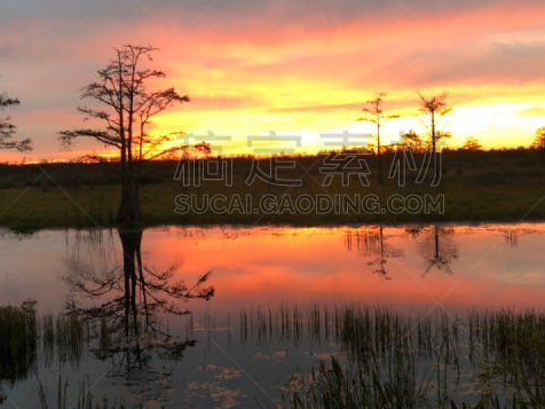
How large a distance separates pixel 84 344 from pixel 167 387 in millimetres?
4125

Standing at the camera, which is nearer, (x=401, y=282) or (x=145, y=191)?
(x=401, y=282)

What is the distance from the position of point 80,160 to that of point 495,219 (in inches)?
1064

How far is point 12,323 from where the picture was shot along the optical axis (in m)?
14.8

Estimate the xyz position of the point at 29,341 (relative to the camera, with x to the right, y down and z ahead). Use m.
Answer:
(-5.75, 3.24, 14.47)

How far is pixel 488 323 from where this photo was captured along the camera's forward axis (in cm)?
1433

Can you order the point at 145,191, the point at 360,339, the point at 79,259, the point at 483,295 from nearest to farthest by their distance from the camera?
the point at 360,339 < the point at 483,295 < the point at 79,259 < the point at 145,191

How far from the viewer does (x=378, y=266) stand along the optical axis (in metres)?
23.3

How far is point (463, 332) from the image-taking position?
13.7 metres

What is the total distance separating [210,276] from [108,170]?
60.7 feet

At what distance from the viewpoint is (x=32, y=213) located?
152ft

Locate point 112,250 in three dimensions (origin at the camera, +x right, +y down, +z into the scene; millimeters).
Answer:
(-8126, 2314, 30666)

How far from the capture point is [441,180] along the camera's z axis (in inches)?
2474

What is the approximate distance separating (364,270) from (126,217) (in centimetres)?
2333

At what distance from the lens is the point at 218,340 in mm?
14537

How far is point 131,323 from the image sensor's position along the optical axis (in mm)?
16796

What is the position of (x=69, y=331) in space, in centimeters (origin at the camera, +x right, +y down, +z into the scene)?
(-503, 315, 1510)

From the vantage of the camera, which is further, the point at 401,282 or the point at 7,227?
the point at 7,227

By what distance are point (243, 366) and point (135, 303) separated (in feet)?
26.4

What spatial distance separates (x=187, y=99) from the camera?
39.3m

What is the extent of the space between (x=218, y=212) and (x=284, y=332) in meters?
31.8

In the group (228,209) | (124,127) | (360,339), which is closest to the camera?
(360,339)

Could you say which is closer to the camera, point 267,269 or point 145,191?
point 267,269
